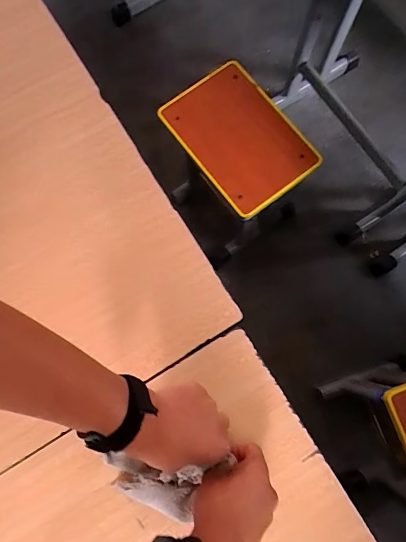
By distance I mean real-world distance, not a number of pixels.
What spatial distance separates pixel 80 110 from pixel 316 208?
2.707ft

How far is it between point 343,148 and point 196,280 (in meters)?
0.91

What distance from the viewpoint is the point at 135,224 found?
506 millimetres

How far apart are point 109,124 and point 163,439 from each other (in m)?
0.42

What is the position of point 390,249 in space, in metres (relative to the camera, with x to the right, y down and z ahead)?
(0.599, -0.067, 1.193)

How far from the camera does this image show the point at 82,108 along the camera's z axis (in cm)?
54.2

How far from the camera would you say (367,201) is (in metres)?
1.20

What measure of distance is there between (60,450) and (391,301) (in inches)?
42.63

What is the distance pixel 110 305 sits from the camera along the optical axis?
0.49 metres

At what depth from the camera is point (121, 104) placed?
1177 millimetres

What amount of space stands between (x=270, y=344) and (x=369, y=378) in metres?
0.31

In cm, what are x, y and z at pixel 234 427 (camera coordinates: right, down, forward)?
(3.8, 18.7, 44.7)

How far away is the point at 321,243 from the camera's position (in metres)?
1.19

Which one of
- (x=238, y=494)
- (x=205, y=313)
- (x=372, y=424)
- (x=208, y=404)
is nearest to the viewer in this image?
(x=238, y=494)

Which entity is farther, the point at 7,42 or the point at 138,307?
the point at 7,42

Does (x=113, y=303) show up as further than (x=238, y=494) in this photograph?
Yes

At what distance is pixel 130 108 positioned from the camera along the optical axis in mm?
1201

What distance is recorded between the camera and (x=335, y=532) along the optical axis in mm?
421

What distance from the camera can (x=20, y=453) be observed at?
17.56 inches

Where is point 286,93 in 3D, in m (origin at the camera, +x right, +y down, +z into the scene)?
(0.273, -0.581, 1.226)

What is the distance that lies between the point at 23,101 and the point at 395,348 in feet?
3.91

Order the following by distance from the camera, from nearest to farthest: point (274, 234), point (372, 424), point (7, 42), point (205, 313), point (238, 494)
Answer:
1. point (238, 494)
2. point (205, 313)
3. point (7, 42)
4. point (372, 424)
5. point (274, 234)

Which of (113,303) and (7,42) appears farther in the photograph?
(7,42)
